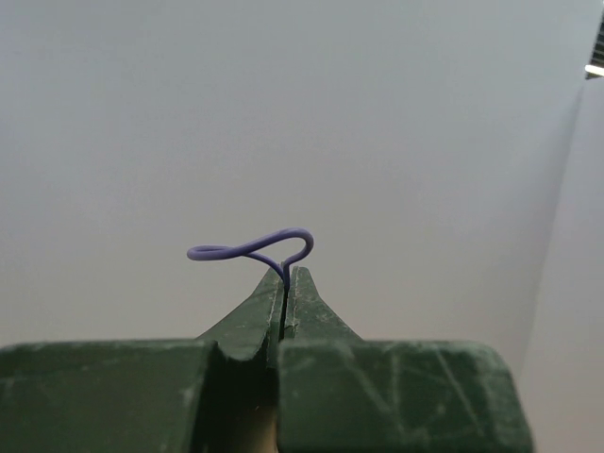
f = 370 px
For this image, determine the depth of the spot at (111, 278). A rough figure will do.
24 in

What's the 3D distance the spot at (536, 305) to the spot at (75, 18)? A rough figure will do.
43 in

Can you tell me whether the spot at (199, 287) or the spot at (75, 18) is closer to the camera?
the spot at (75, 18)

With the spot at (300, 104) as zero, what's the depth of the spot at (536, 305)? A rough figure will do.
11 in

